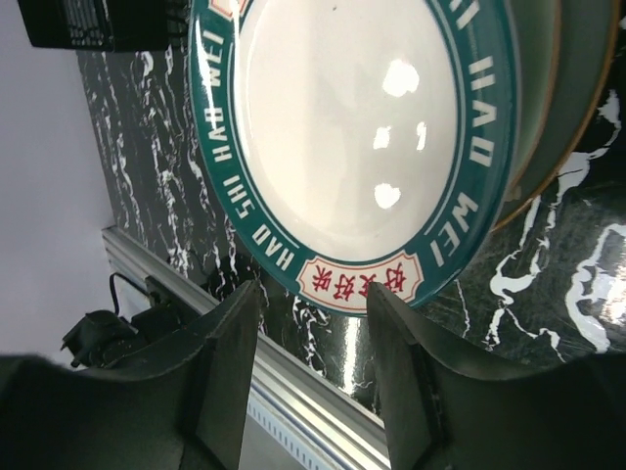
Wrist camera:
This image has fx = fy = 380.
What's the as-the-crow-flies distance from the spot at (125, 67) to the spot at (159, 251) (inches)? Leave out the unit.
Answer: 10.4
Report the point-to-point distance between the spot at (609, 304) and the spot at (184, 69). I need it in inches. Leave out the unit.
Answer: 15.9
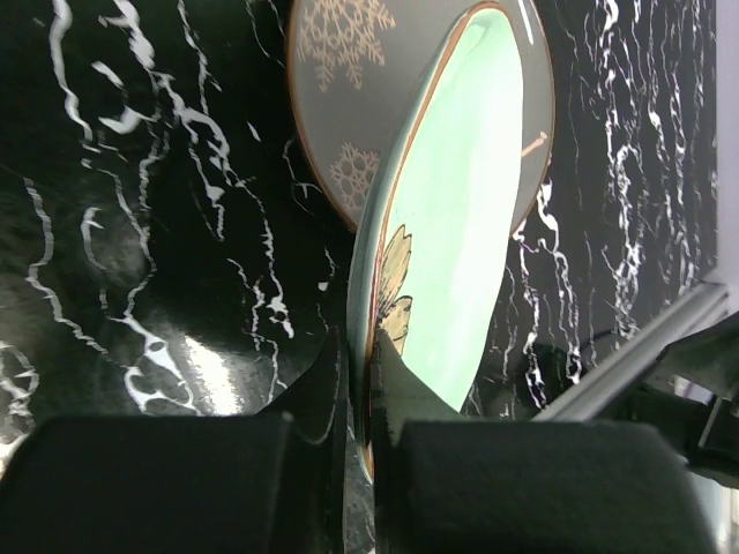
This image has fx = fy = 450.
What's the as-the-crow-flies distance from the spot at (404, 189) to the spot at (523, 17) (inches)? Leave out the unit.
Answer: 8.8
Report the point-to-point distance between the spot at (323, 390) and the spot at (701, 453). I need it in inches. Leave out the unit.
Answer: 20.1
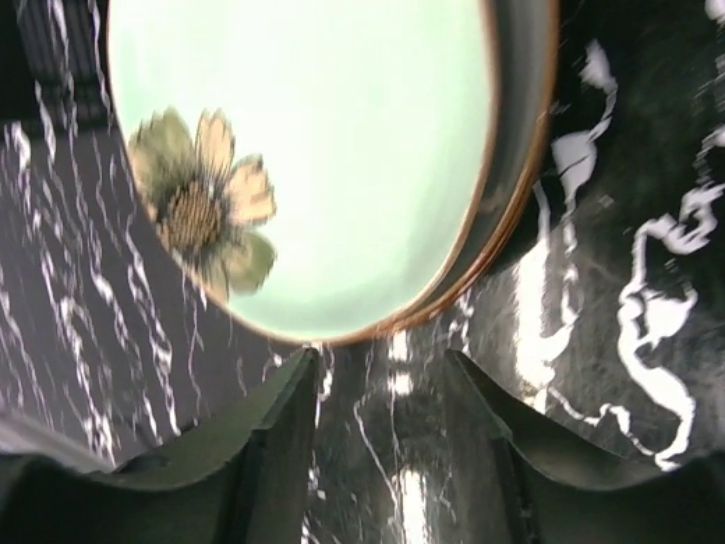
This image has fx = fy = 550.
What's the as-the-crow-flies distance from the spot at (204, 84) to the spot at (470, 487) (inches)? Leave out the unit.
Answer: 8.4
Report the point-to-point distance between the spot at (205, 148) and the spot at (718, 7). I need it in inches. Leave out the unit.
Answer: 8.0
